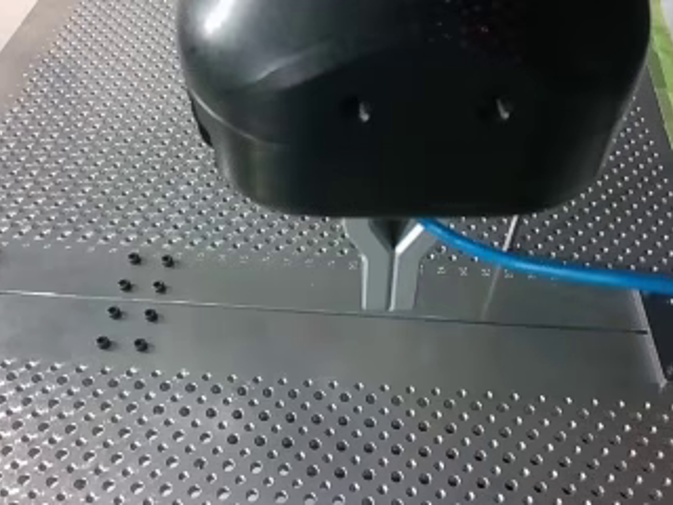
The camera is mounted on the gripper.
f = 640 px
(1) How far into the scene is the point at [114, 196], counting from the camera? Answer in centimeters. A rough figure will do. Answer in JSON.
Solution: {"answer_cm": 63}
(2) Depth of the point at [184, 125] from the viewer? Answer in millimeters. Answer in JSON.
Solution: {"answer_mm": 710}
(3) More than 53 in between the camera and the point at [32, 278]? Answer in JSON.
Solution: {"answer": false}
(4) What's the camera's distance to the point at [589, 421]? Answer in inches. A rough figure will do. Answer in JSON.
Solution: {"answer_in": 19}
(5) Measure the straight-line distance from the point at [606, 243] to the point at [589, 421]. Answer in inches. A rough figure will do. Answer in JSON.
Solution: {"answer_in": 8}
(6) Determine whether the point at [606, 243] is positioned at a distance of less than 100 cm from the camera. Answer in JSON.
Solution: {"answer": true}
